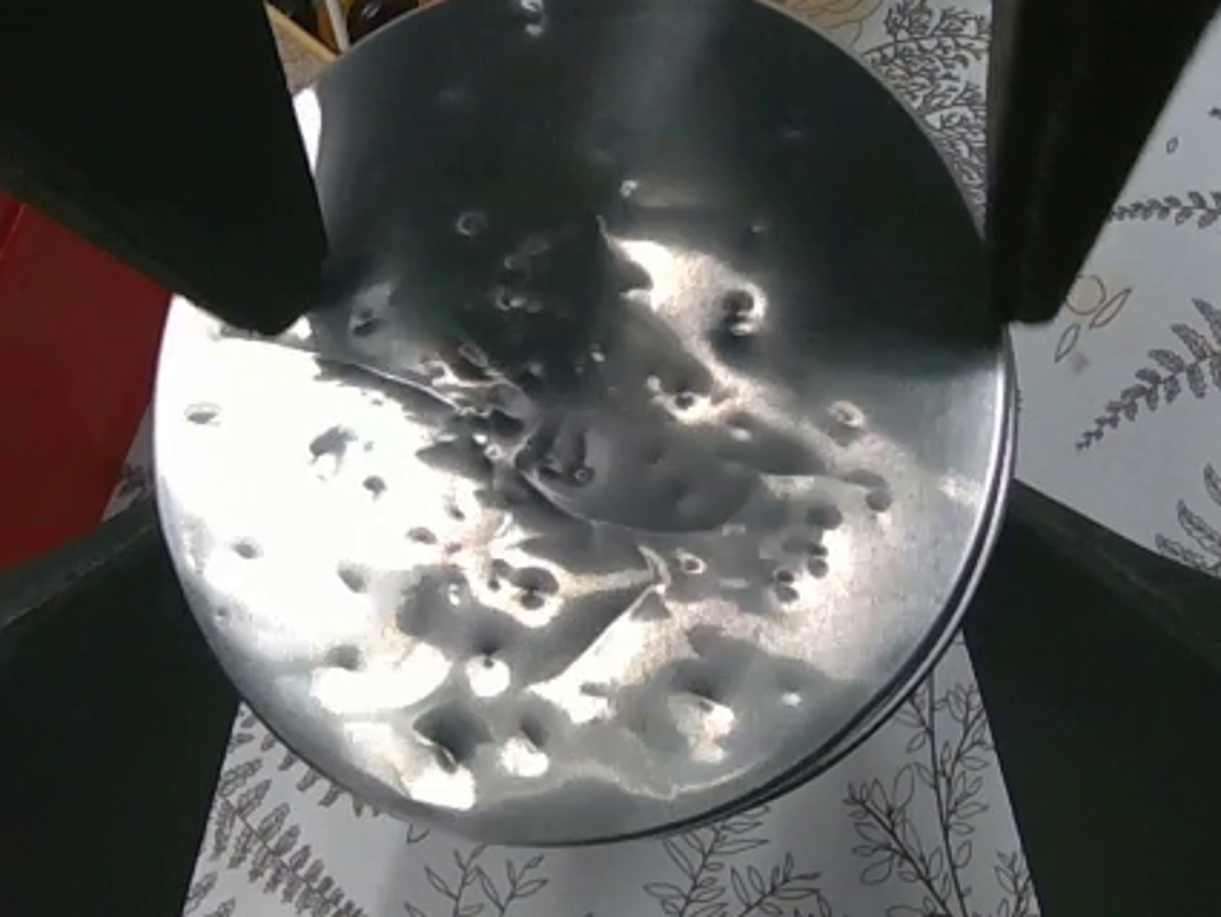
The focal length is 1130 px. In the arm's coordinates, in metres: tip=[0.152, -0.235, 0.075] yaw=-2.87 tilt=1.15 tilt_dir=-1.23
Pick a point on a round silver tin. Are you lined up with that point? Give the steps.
Round silver tin: at (580, 528)
Spot straight below the gripper: (609, 487)
Error right in the picture ~ 0.005 m (as if seen from straight overhead; perspective puts the point's pixel left of the landing spot)
Error up in the picture ~ -0.011 m
Picture right, in the arm's axes = (cos(yaw), sin(yaw)) = (cos(-2.87), sin(-2.87)) = (-0.963, -0.268)
Picture up, in the arm's axes = (-sin(yaw), cos(yaw)) = (0.268, -0.963)
Move = error right * picture right + error up * picture up = 0.005 * (-0.963, -0.268) + (-0.011) * (0.268, -0.963) = (-0.008, 0.009) m
Goal = tip + move = (0.152, -0.235) + (-0.008, 0.009) = (0.144, -0.226) m
Length of the move = sqrt((-0.008)**2 + 0.009**2) = 0.012 m
Lined up (within 0.02 m)? 0.012 < 0.02, so yes
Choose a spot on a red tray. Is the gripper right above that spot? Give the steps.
Red tray: at (21, 382)
Spot straight below the gripper: (609, 487)
Error right in the picture ~ -0.106 m
Error up in the picture ~ 0.023 m
Picture right, in the arm's axes = (cos(yaw), sin(yaw)) = (cos(-2.87), sin(-2.87)) = (-0.963, -0.268)
Picture up, in the arm's axes = (-sin(yaw), cos(yaw)) = (0.268, -0.963)
Move = error right * picture right + error up * picture up = -0.106 * (-0.963, -0.268) + 0.023 * (0.268, -0.963) = (0.108, 0.006) m
Goal = tip + move = (0.152, -0.235) + (0.108, 0.006) = (0.260, -0.229) m
Length of the move = sqrt(0.108**2 + 0.006**2) = 0.108 m
Lined up (within 0.02 m)? 0.108 >= 0.02, so no
